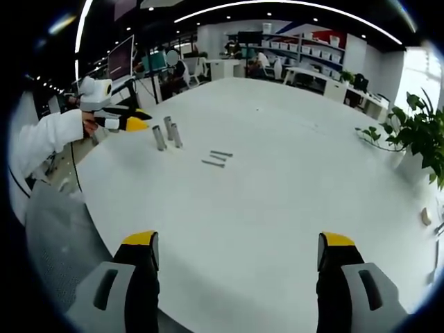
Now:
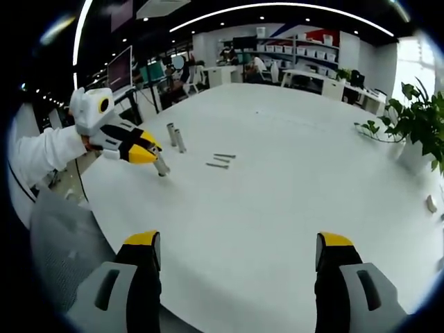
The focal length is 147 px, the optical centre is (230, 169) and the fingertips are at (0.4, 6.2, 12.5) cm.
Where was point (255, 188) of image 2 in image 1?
[251, 189]
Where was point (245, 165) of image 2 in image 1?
[243, 163]
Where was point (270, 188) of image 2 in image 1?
[267, 190]
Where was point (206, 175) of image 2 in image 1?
[202, 172]
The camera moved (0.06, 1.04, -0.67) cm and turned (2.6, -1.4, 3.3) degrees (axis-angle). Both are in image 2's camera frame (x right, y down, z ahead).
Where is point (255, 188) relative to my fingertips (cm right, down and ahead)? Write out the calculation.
Same point in image 1: (251, 189)
Lens distortion: small
Corrected for the turn = (251, 189) rotated by (-2.6, 1.4, -3.3) degrees = (256, 195)
Shift in y = 195 - 188 = 7 px, too small to triangulate
Depth ≈ 26.1 cm
Right of the camera = (x - centre x) · depth / focal length = (255 - 230) · 26.1 / 147 = 4.4 cm
Down from the camera = (y - centre y) · depth / focal length = (188 - 169) · 26.1 / 147 = 3.4 cm
Offset = (right, down, depth) - fingertips = (4.4, 3.4, 26.1) - (0.4, 6.2, 12.5) = (4.0, -2.8, 13.6) cm
Between the fingers? no
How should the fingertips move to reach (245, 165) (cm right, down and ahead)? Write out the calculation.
Same point in image 1: (243, 163)
Lens distortion: small
Corrected for the turn = (243, 163) rotated by (-2.6, 1.4, -3.3) degrees = (246, 169)
Shift in y = 169 - 165 = 4 px, too small to triangulate
Depth ≈ 30.8 cm
Right of the camera = (x - centre x) · depth / focal length = (245 - 230) · 30.8 / 147 = 3.1 cm
Down from the camera = (y - centre y) · depth / focal length = (165 - 169) · 30.8 / 147 = -0.8 cm
Offset = (right, down, depth) - fingertips = (3.1, -0.8, 30.8) - (0.4, 6.2, 12.5) = (2.7, -7.0, 18.3) cm
Between the fingers? no
